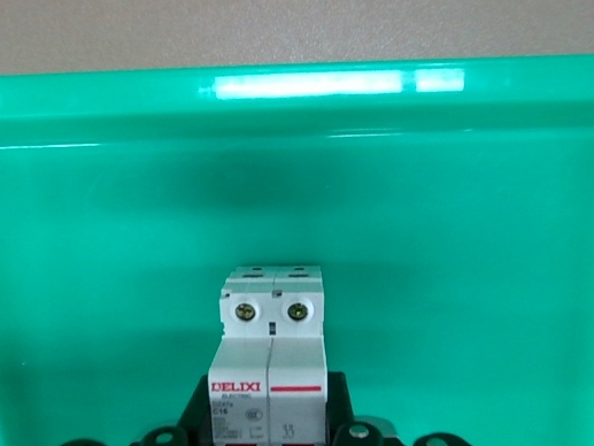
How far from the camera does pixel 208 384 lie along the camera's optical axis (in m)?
0.13

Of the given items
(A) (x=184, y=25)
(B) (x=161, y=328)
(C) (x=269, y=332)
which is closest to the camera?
(C) (x=269, y=332)

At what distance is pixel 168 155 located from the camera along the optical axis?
0.602ft

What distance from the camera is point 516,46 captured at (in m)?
0.17

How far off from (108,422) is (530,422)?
0.20 meters

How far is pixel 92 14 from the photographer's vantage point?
174 millimetres

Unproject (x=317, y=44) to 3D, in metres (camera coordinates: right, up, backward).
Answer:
(0.008, 0.070, -0.175)

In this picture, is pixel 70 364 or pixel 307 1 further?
pixel 70 364

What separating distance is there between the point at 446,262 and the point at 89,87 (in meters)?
0.16

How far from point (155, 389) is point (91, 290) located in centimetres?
5.6

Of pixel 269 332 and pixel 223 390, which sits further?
pixel 269 332

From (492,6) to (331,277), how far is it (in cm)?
12.5

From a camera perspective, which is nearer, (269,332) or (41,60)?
(269,332)

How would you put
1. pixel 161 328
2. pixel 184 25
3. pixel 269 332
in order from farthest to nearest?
pixel 161 328
pixel 184 25
pixel 269 332

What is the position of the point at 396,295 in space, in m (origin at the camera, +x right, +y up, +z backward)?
(0.044, -0.032, -0.195)

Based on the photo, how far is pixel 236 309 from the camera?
5.97 inches

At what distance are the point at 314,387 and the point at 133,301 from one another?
10.3cm

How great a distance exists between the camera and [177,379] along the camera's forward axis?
207mm

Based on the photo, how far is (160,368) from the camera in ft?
0.67

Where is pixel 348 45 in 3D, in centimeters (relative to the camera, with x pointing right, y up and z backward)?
(2.0, 6.9, -17.5)

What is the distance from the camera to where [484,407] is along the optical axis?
0.678ft

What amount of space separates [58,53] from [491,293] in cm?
20.6

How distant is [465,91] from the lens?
0.516 feet
